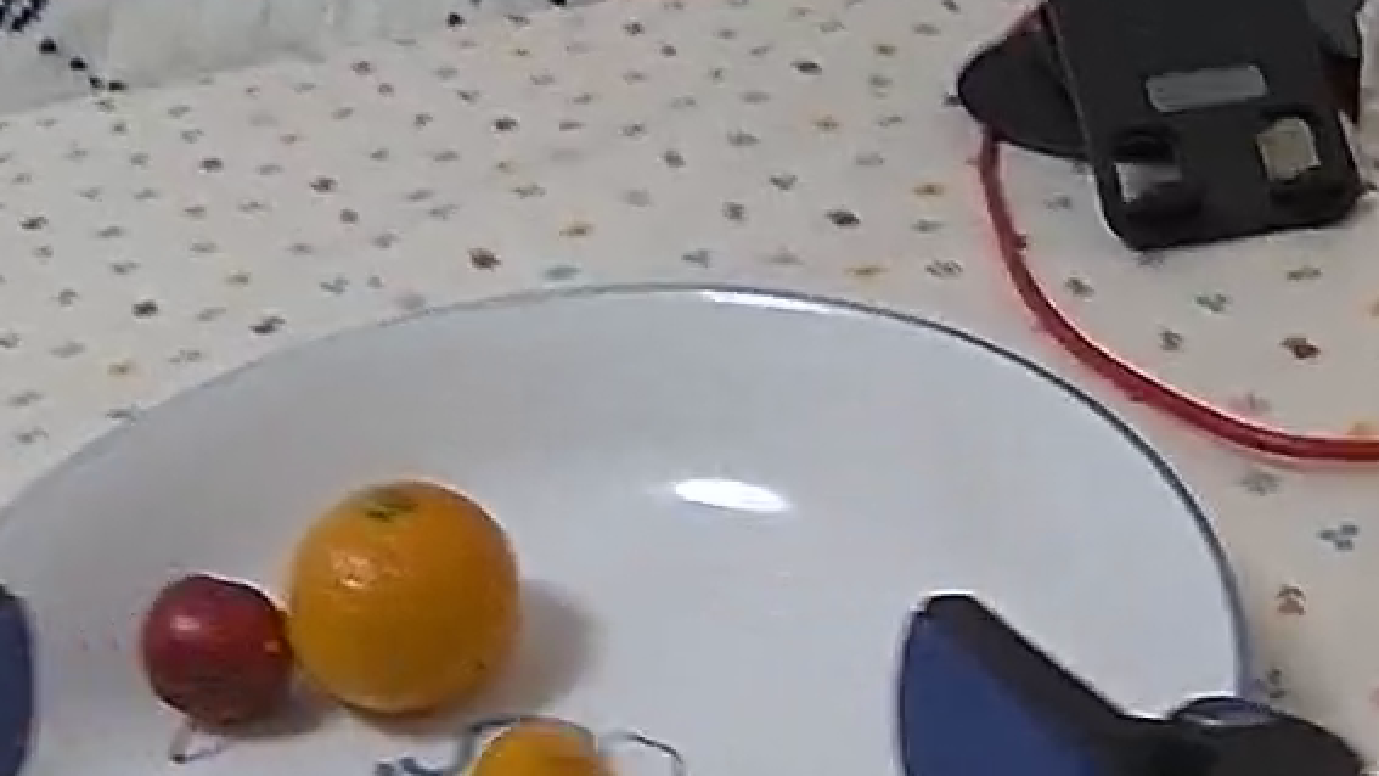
(1) To place the white plate at (772, 526) at the black phone stand at (1185, 15), which direction across the image would it travel, left or right?
Solution: right
(2) Toward the small red fruit at (217, 648): must the white plate at (772, 526) shift left or right in the frame?
Solution: left
(3) In the frame, which way do you look from the black phone stand at (1185, 15) to find the white plate at (772, 526): down or up?
Solution: down
(4) For the small red fruit at (217, 648) to reach the black phone stand at (1185, 15), which vertical direction in the image does it need to move?
Solution: up
(5) Is the measured width of the small red fruit at (217, 648) above 0.01 meters?
Solution: yes
